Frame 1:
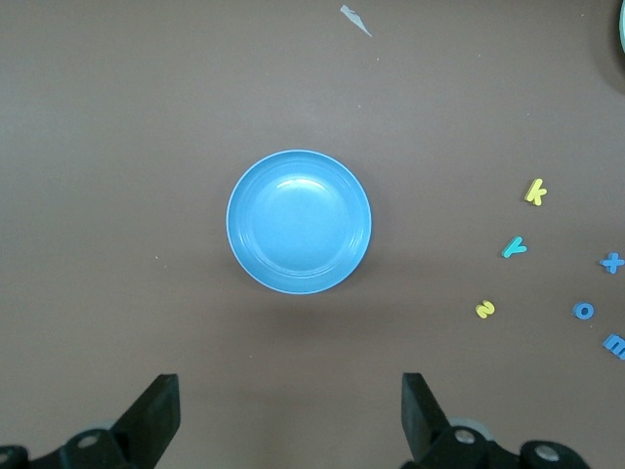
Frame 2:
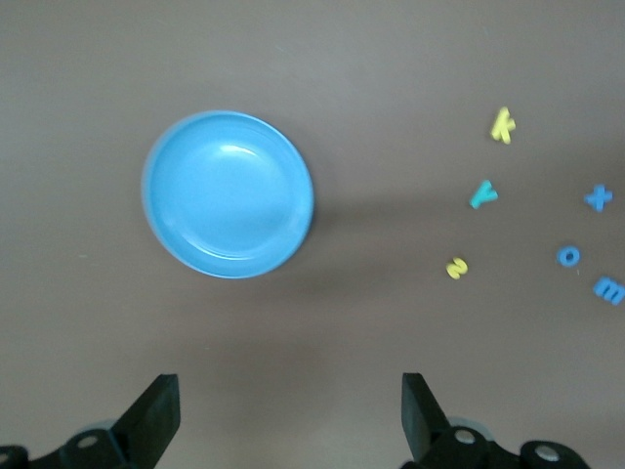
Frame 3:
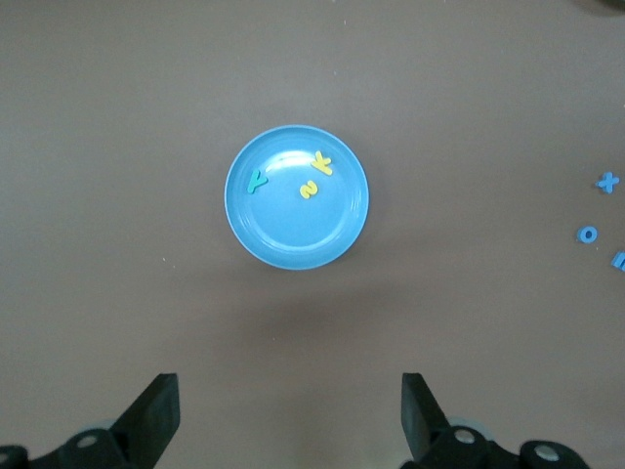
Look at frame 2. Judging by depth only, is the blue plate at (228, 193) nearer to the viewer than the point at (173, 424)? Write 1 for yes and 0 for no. 0
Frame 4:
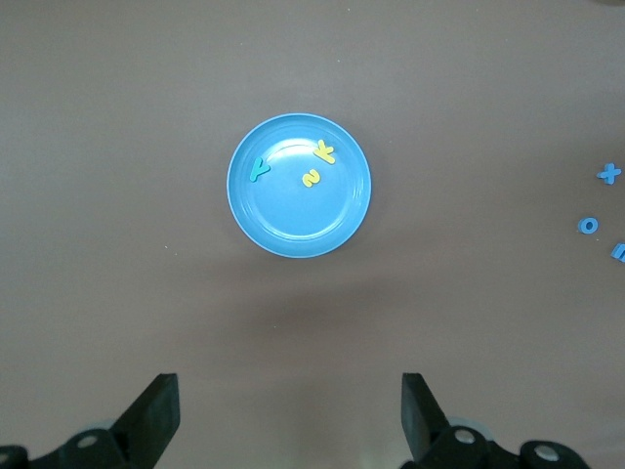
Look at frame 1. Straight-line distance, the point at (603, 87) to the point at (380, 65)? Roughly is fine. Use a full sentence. The estimated distance from the point at (380, 65) to the point at (603, 87) is 30 cm.
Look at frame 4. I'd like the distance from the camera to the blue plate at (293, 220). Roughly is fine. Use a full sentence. The camera sees the blue plate at (293, 220) at a depth of 55 cm.
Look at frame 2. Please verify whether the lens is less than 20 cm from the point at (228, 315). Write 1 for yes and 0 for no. 0
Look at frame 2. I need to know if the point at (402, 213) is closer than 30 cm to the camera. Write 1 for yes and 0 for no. 0
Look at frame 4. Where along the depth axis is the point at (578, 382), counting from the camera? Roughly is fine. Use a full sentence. The picture puts the point at (578, 382) at a depth of 61 cm.
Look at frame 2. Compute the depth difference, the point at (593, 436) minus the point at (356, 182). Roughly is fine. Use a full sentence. The camera's distance to the point at (593, 436) is greater than its distance to the point at (356, 182) by 9 cm.
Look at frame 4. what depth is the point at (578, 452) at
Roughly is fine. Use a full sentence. From where the picture was taken, the point at (578, 452) is about 64 cm away.
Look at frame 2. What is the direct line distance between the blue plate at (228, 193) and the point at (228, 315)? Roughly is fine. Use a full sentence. A string stretched from the blue plate at (228, 193) to the point at (228, 315) would measure 16 cm.
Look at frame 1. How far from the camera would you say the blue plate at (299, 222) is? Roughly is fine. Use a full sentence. Relative to the camera, the blue plate at (299, 222) sits at a depth of 53 cm.
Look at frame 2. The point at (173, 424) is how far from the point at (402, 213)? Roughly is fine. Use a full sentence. Measured point to point, the point at (402, 213) and the point at (173, 424) are 38 cm apart.
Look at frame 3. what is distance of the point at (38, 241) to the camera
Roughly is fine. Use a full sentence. The distance between the camera and the point at (38, 241) comes out to 55 cm.
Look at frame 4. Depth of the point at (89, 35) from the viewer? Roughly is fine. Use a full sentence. Seen from the camera, the point at (89, 35) lies at a depth of 50 cm.
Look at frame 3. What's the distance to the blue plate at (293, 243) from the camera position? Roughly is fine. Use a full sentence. The z-distance from the camera to the blue plate at (293, 243) is 55 cm.
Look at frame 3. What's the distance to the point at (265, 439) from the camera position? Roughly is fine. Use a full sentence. The picture puts the point at (265, 439) at a depth of 61 cm.
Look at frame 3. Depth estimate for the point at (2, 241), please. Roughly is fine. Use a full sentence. The depth of the point at (2, 241) is 55 cm.
